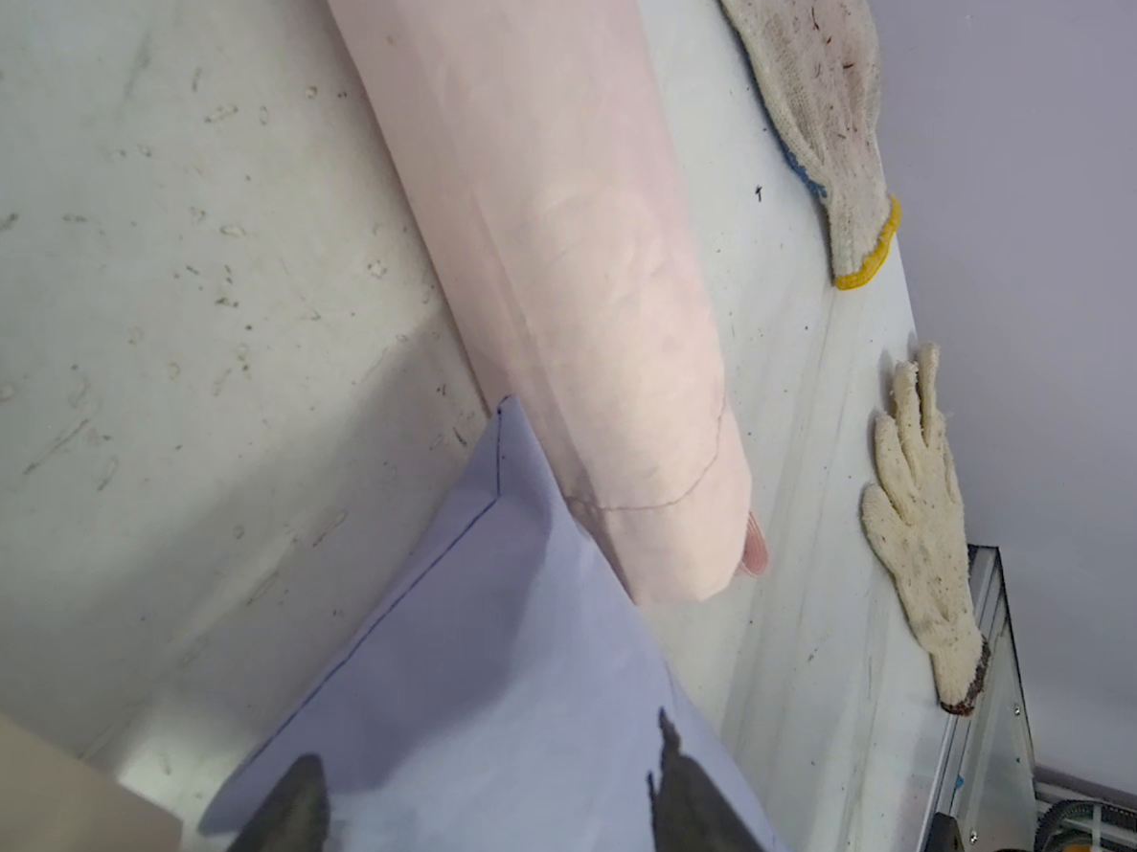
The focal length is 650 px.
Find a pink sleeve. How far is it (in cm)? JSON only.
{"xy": [527, 210], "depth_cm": 11.3}
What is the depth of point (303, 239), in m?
0.12
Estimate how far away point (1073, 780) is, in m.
0.61
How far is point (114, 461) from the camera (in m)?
0.10
